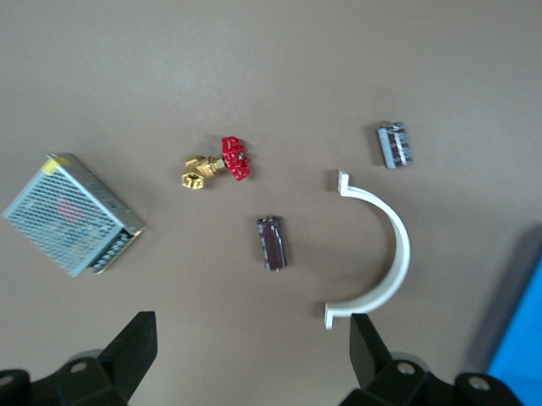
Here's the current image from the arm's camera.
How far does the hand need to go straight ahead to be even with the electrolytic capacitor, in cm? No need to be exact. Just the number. 24
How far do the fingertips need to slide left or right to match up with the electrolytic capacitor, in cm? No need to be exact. 1 right
